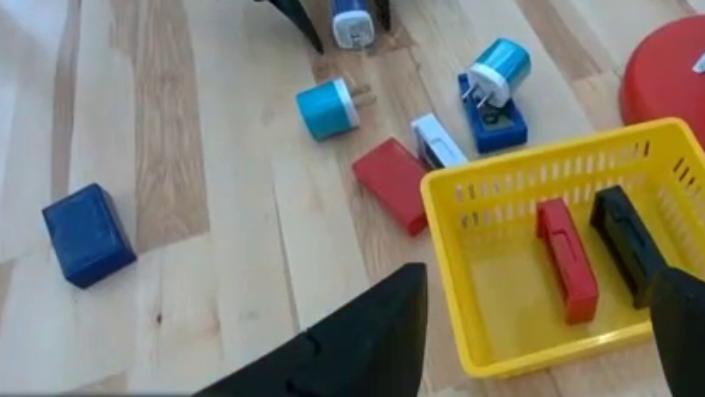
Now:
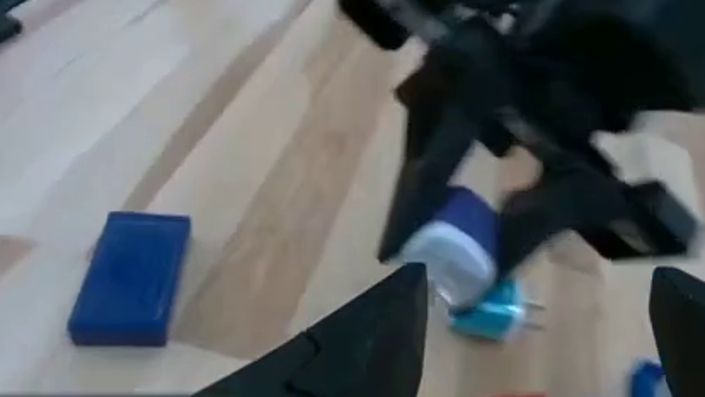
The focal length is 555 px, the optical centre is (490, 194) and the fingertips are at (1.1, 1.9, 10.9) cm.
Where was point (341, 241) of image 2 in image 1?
[212, 137]
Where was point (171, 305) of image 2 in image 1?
[122, 236]
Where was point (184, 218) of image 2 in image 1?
[93, 185]
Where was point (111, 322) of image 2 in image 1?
[93, 262]
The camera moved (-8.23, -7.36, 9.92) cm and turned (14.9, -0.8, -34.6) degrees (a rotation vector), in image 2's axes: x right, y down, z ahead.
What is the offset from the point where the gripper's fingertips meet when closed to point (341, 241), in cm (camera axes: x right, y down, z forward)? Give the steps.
In image 1: (212, 137)
Lens distortion: small
Without the rotation = (212, 137) rotated by (-14.9, 0.8, 34.6) degrees = (266, 132)
Shift in y = 132 − 241 = -109 px
Pixels from centre = 132 − 194 = -62 px
Depth = (focal length × move down − pixels from centre × move ahead) / shift = (555 × (-7.36) − (-62) × 9.92) / (-109) = (-4084.8 − (-615.04)) / (-109) = -3469.76 / (-109) = 31.8 cm
Right of the camera = (x − centre x) × depth / focal length = (341 − 490) × 31.8 / 555 = -8.5 cm
Down from the camera = (y − centre y) × depth / focal length = (241 − 194) × 31.8 / 555 = 2.7 cm
From the fingertips = (right, down, depth) − fingertips = (-8.5, 2.7, 31.8) − (1.1, 1.9, 10.9) = (-9.6, 0.8, 20.9) cm
Between the fingers? no
